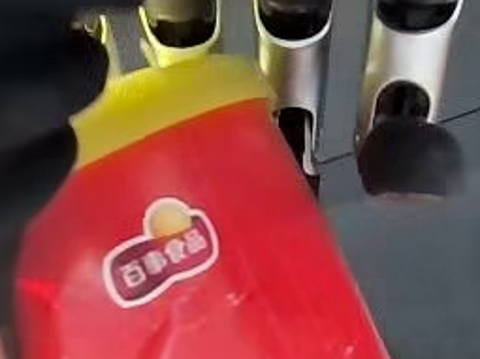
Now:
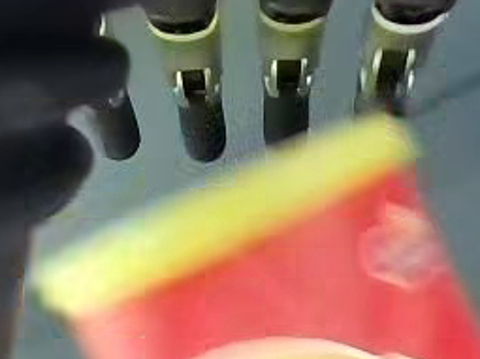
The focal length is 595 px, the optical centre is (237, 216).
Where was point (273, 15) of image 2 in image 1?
on the gripper
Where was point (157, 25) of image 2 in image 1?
on the gripper
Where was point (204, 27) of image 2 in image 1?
on the gripper
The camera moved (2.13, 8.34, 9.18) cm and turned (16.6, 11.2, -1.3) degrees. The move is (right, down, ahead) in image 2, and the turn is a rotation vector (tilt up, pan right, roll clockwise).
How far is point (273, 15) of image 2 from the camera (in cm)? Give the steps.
Match in image 1: it moves with the camera, so can't triangulate
Depth ~ 11.8 cm
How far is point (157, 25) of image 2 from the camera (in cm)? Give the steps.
Match in image 1: it moves with the camera, so can't triangulate
Depth ~ 12.7 cm
